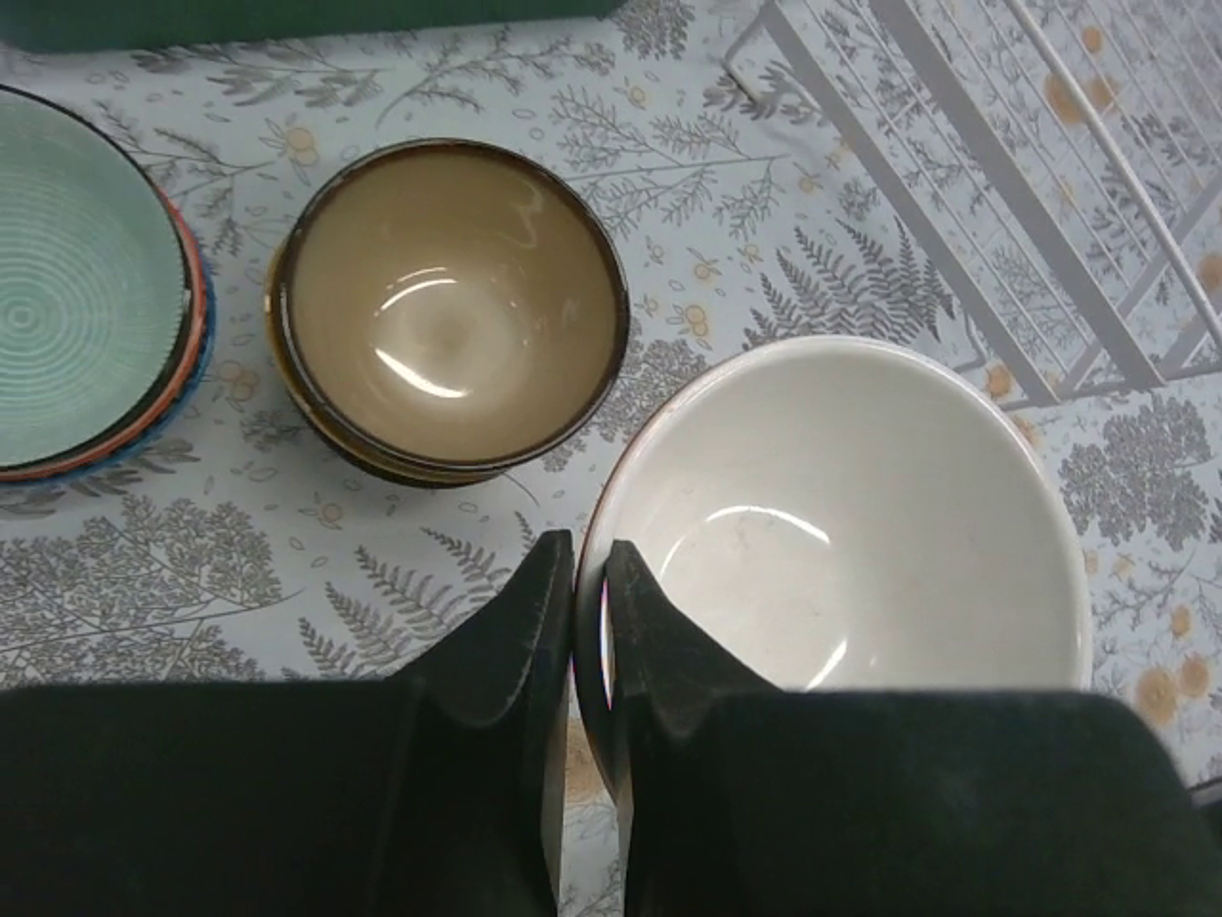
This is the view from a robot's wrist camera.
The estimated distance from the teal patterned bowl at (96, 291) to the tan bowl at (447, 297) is 12.0 cm.
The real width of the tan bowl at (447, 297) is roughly 11.5 cm.
